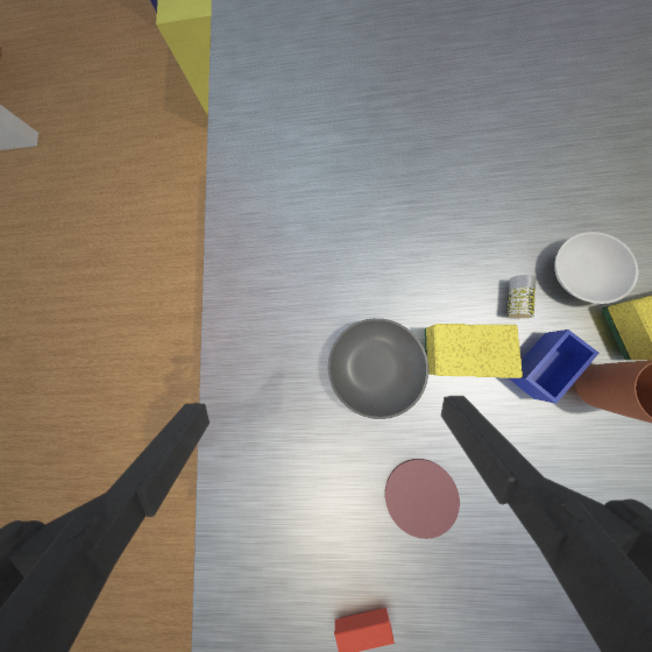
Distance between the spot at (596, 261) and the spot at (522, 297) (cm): 12.3 centimeters
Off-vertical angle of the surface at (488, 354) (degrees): 90 deg
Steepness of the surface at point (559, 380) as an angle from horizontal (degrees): 90 deg
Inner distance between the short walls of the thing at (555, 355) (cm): 6.8 centimeters
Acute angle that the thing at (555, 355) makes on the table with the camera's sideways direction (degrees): 47 deg
